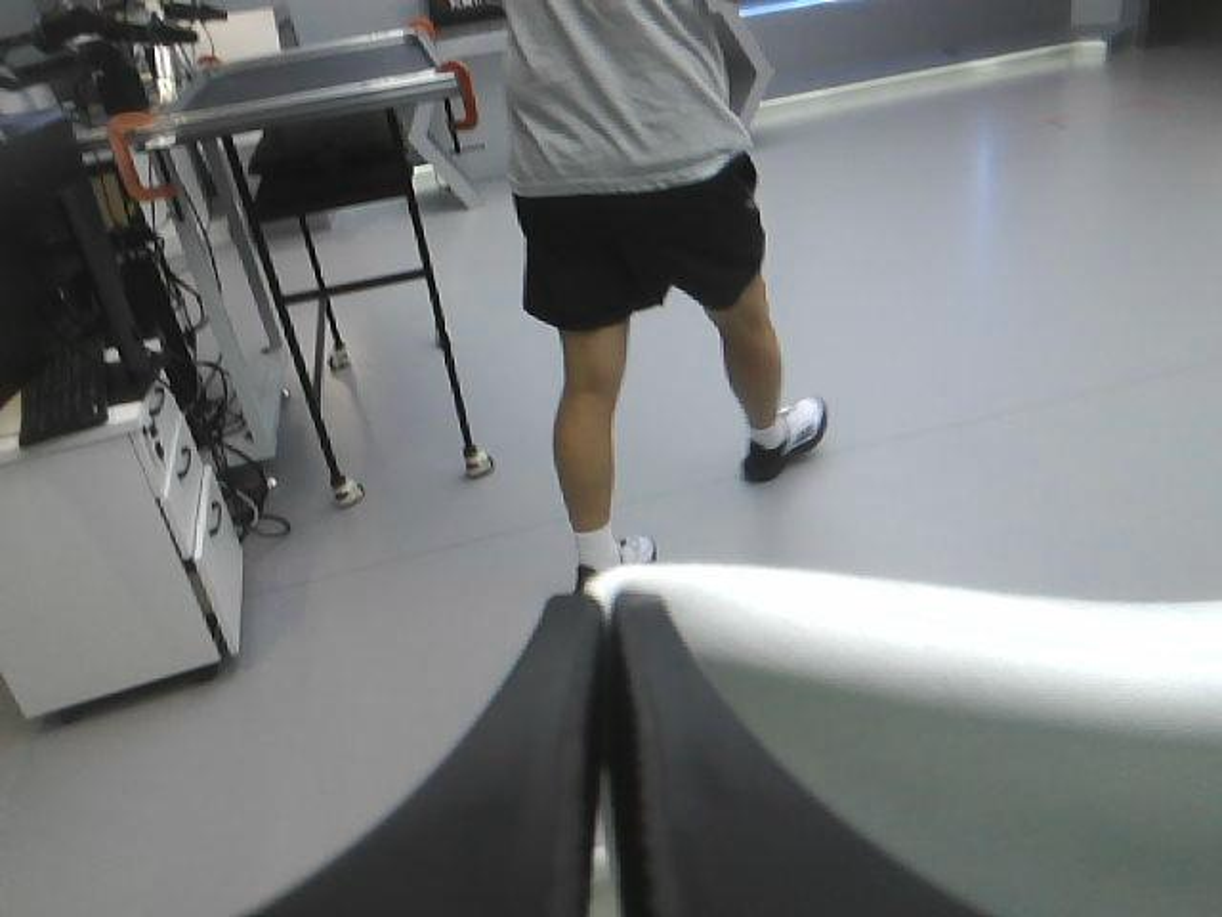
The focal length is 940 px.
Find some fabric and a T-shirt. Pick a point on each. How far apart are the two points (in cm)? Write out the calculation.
Fabric: at (608, 256), depth ~ 134.3 cm
T-shirt: at (617, 85), depth ~ 126.0 cm
Difference in the image plane ~ 21.5 cm
Depth difference = 134.3 - 126.0 = 8.3 cm
Distance = sqrt(difference in the image plane**2 + depth difference**2) = sqrt(21.5**2 + 8.3**2) = 23.0 cm
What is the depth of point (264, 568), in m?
2.080
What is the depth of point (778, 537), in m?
1.926
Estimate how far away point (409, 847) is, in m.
0.066
